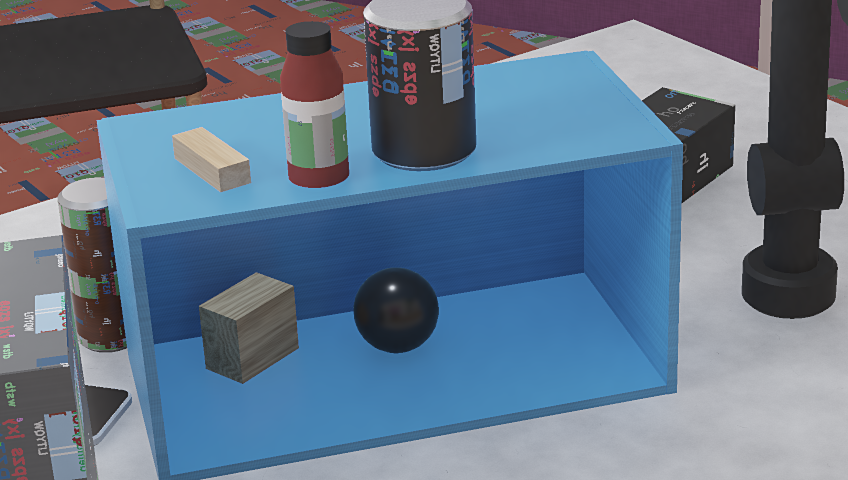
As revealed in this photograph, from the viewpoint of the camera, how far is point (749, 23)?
436.5 centimetres

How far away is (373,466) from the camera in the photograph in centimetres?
133.1

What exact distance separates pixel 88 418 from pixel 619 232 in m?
0.45

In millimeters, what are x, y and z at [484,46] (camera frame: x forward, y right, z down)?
(4594, 150, -479)

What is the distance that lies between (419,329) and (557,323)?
12.6 centimetres

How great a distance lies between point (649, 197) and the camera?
1.37 m

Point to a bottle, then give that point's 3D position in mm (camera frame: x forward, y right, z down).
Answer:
[313, 108], at (1241, -74, -88)

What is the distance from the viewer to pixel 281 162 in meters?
1.31

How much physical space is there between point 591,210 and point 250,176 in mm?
347

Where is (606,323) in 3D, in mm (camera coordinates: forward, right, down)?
(1481, 145, 67)

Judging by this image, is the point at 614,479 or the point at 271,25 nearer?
the point at 614,479

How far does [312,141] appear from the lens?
1252mm

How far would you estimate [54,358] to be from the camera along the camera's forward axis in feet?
3.51

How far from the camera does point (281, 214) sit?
4.098 ft

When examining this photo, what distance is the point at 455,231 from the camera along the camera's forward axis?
1507 millimetres

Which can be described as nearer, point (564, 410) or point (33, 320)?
point (33, 320)

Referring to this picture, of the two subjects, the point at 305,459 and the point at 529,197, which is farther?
the point at 529,197

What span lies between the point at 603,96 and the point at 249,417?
0.36 metres
